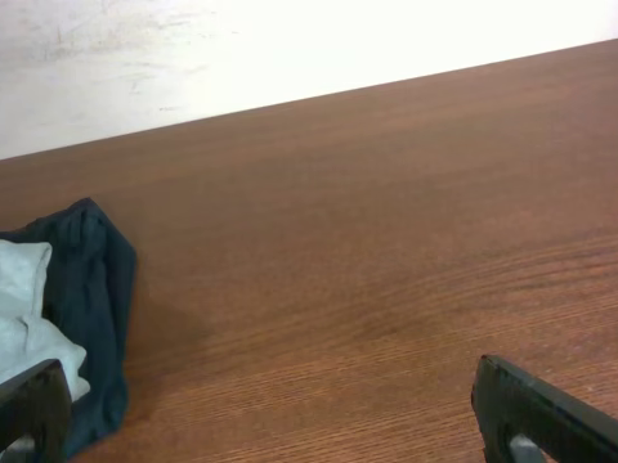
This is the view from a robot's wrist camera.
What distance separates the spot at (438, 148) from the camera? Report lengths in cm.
around 47.0 cm

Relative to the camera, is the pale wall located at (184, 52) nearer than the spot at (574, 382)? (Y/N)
N

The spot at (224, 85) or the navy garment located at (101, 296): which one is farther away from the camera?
the spot at (224, 85)

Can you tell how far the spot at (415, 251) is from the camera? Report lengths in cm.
around 34.6 cm

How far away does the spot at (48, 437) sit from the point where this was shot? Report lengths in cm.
around 8.2 cm

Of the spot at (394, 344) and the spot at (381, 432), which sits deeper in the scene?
the spot at (394, 344)

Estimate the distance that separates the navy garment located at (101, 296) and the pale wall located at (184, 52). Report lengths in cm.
around 37.4 cm

